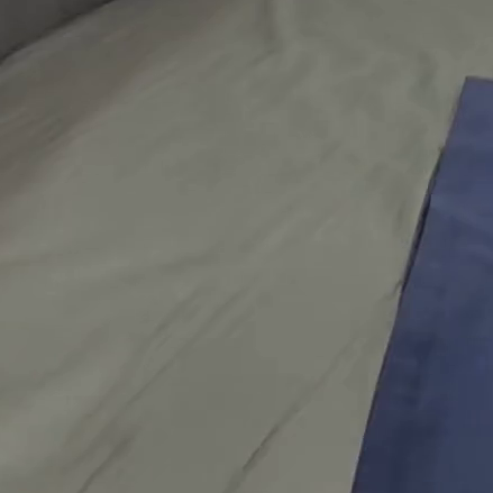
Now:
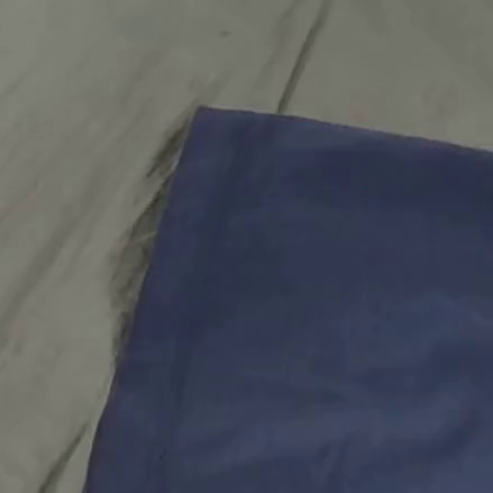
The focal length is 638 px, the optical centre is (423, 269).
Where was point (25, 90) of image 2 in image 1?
[335, 146]
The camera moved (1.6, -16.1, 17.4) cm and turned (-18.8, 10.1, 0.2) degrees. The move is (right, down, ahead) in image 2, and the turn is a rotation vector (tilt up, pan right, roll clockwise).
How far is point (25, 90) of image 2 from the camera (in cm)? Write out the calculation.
Same point in image 1: (335, 146)
Lens distortion: too large to triangulate
Depth by eye ~ 21.5 cm
